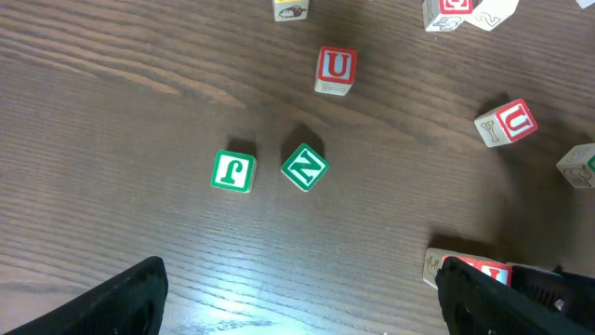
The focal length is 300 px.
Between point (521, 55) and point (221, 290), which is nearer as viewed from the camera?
point (221, 290)

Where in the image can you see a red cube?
(499, 274)

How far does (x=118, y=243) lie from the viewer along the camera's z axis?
26.1 centimetres

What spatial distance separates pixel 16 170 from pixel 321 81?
275 mm

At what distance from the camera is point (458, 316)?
0.261ft

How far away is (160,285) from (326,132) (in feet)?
0.682

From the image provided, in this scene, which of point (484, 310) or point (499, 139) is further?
point (499, 139)

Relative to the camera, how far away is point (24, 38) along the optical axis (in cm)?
26.9

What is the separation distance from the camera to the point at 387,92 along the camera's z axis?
0.284 m

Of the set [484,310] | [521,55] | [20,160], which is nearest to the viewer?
[484,310]

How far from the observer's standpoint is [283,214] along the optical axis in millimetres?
271

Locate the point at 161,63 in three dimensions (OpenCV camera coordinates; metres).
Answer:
(-0.126, -0.095, 0.274)

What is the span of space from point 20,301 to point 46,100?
0.173 m

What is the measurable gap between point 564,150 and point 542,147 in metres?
0.023

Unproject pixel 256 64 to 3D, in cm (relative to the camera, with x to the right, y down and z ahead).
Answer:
(-4.0, -9.5, 27.9)

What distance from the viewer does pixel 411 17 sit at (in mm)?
290

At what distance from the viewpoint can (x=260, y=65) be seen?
27.9 centimetres

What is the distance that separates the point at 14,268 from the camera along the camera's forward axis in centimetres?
25.5
